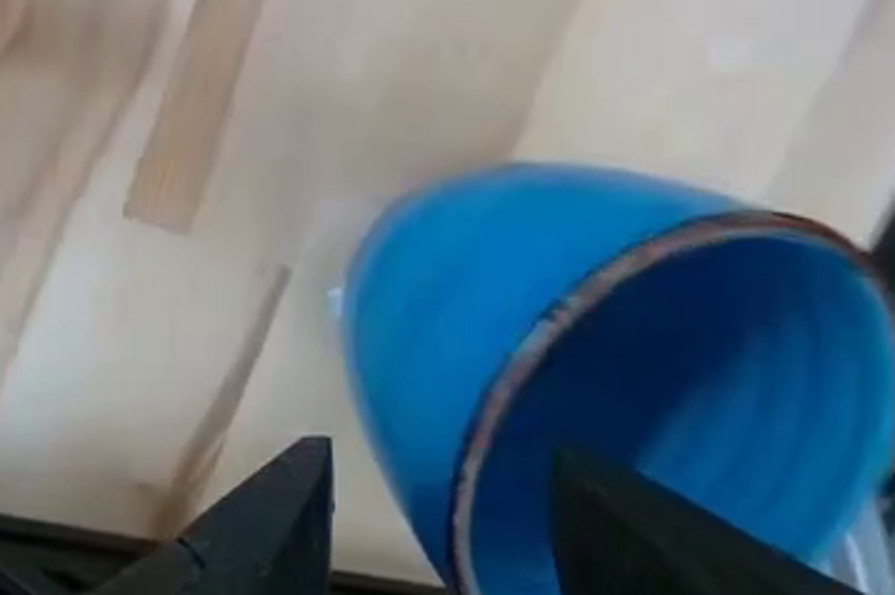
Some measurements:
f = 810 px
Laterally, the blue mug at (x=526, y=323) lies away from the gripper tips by 1.2 cm right.
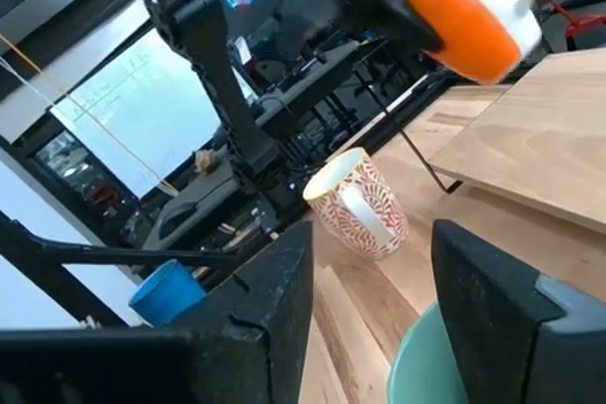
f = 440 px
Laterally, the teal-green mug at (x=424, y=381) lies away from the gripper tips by 2.9 cm right.
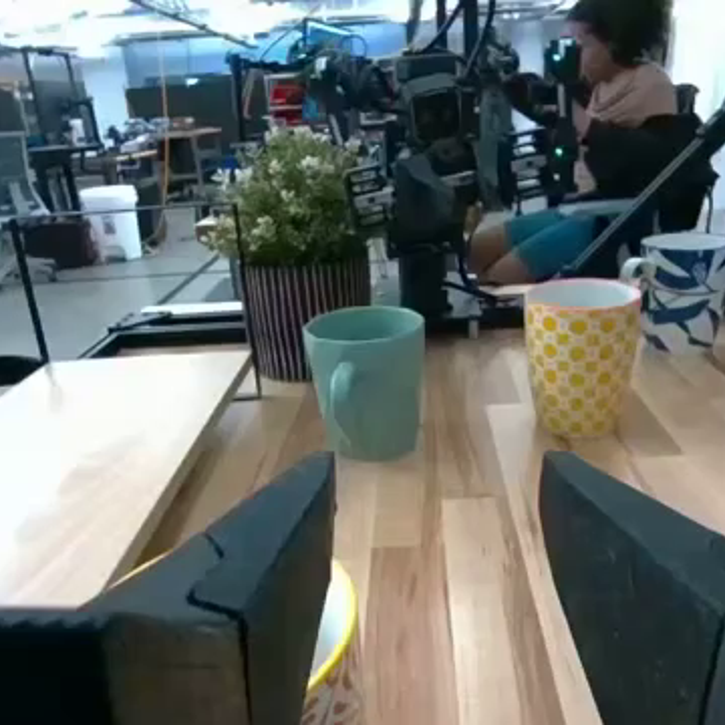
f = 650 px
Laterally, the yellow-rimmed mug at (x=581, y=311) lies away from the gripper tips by 12.4 cm right.
